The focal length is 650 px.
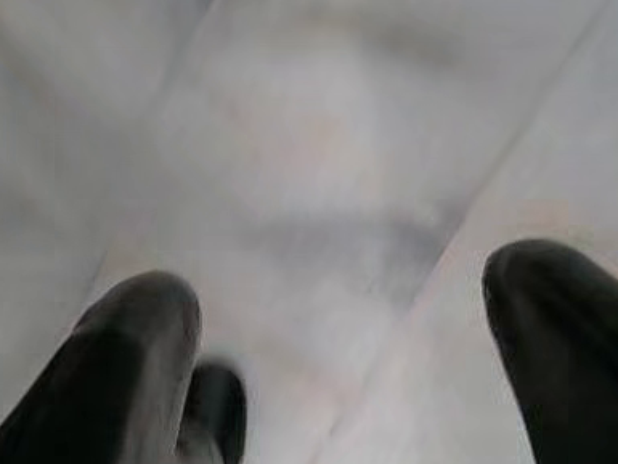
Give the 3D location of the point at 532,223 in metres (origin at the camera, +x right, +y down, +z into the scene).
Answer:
(0.215, -0.007, 0.647)

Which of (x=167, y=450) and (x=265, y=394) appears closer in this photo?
(x=167, y=450)

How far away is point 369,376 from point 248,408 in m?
0.123

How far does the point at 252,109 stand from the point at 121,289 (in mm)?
577

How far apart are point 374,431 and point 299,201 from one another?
0.234 metres

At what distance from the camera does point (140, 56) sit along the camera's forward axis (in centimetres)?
66.7

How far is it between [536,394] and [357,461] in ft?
1.861

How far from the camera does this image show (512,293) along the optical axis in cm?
9.6

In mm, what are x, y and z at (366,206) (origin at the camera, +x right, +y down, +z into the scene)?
(55, -25, 643)

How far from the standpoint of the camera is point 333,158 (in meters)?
0.648

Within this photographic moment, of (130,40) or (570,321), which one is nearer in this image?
(570,321)

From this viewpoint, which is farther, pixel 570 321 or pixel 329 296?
pixel 329 296

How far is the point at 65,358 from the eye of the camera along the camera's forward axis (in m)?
0.075

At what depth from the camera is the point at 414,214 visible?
25.35 inches

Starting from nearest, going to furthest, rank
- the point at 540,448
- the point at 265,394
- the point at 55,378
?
the point at 55,378 < the point at 540,448 < the point at 265,394

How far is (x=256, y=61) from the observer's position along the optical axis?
66.2 centimetres

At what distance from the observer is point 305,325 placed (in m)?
0.635

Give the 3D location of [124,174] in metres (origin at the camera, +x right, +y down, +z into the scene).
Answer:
(-0.188, -0.059, 0.654)

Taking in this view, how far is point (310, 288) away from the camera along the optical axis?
638 mm

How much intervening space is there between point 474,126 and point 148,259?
1.135 feet

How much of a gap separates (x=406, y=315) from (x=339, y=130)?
0.630 feet

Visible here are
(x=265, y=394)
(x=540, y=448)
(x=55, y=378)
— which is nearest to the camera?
(x=55, y=378)

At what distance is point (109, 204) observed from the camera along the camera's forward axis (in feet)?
2.136
